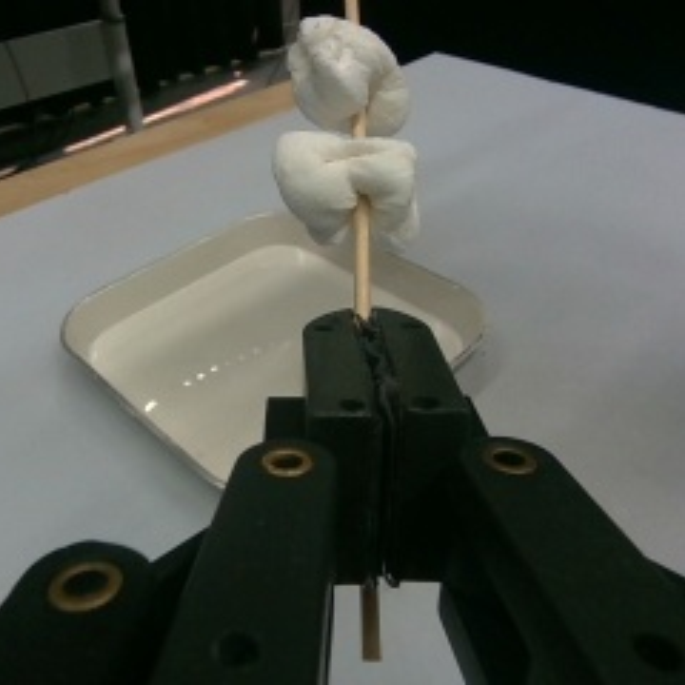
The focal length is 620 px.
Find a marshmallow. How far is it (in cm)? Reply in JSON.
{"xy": [346, 75], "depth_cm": 9.6}
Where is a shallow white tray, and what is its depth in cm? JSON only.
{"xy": [186, 332], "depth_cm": 29.7}
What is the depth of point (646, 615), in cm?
4.9
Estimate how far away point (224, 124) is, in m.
0.531
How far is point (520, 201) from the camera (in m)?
0.385
